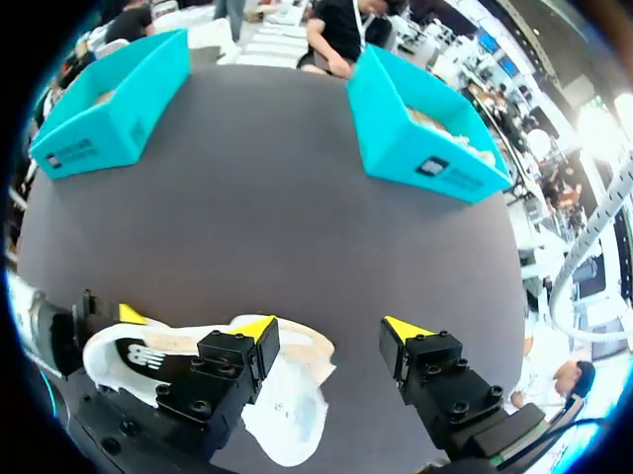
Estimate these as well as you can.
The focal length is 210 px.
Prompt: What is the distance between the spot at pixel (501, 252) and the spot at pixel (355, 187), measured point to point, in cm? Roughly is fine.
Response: Estimated: 51 cm.

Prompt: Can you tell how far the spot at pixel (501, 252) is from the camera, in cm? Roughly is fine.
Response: Maybe 48 cm.

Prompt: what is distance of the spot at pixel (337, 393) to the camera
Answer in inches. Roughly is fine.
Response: 9 in.

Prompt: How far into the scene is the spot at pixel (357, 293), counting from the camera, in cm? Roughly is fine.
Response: Close to 29 cm.

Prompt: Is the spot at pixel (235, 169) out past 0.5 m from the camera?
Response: no

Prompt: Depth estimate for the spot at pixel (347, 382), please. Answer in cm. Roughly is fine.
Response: The spot at pixel (347, 382) sits about 25 cm away.

